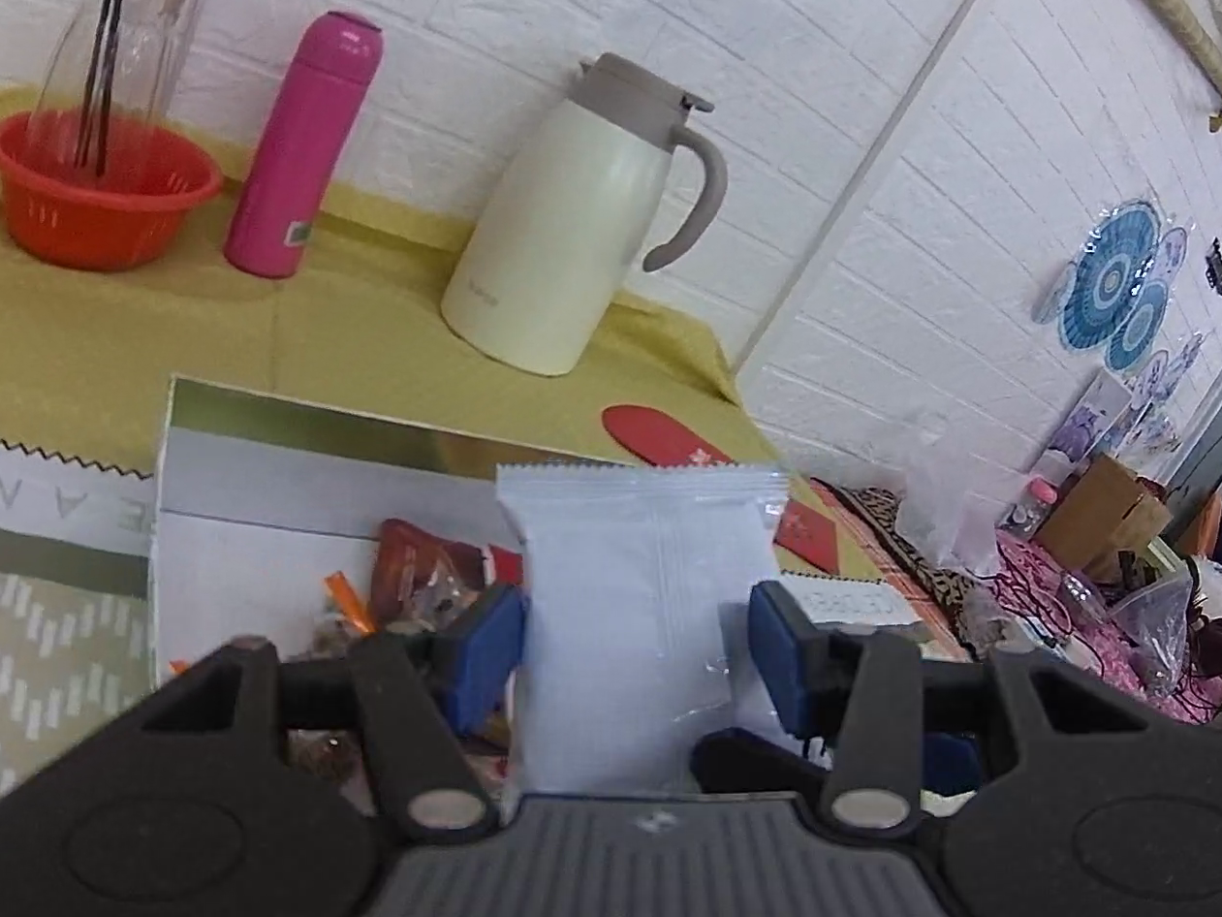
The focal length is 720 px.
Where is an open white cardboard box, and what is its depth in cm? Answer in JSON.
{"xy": [272, 497], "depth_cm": 27.2}
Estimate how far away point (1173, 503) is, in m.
2.089
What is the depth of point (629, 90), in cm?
50.3
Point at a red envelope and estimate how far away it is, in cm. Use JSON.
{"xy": [660, 439], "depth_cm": 59.5}
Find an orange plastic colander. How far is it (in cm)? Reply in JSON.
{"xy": [103, 197], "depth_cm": 30.1}
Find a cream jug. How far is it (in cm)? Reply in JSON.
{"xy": [582, 216], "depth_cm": 53.0}
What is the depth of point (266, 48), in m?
0.442
